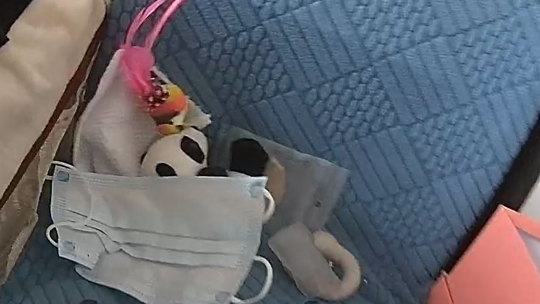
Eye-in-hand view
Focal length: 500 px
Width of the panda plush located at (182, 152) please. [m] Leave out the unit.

0.046

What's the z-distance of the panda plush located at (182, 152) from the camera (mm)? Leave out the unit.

365

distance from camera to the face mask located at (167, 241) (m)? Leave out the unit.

0.340

